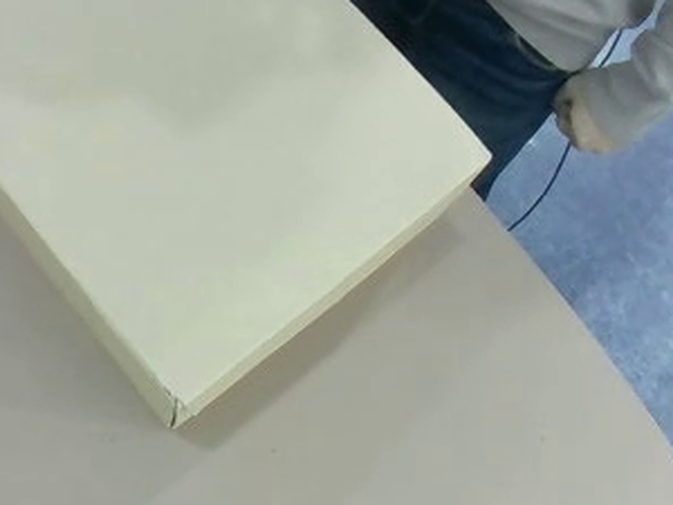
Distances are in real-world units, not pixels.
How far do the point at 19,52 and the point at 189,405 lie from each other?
20.5 cm

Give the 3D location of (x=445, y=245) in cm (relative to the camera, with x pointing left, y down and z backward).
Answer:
(-7.4, -0.5, -55.0)

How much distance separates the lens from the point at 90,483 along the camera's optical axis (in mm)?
454

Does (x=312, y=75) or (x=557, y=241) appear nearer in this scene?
(x=312, y=75)

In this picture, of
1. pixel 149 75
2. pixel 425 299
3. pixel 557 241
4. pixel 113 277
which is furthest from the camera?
pixel 557 241

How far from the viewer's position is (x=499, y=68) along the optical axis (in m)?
0.765

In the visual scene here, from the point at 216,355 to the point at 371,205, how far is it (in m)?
0.110

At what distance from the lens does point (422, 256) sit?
0.545 metres

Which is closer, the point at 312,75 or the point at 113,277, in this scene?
the point at 113,277

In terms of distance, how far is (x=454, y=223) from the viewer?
557mm

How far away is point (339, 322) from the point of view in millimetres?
518

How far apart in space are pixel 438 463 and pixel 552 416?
89 millimetres

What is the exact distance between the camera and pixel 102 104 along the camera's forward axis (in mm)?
400

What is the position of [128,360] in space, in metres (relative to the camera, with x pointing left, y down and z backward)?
(0.103, 0.053, -0.396)

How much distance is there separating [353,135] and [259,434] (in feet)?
0.622

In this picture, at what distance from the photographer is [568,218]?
5.424 ft

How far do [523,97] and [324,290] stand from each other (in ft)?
1.606

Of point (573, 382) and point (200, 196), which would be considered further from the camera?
point (573, 382)

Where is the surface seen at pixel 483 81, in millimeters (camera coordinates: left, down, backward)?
(-147, -168, -789)

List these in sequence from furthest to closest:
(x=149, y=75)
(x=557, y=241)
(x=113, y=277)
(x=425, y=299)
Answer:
(x=557, y=241)
(x=425, y=299)
(x=149, y=75)
(x=113, y=277)

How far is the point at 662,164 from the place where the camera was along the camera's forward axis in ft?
5.765

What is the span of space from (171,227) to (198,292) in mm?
35

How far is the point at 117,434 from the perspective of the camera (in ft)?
1.531
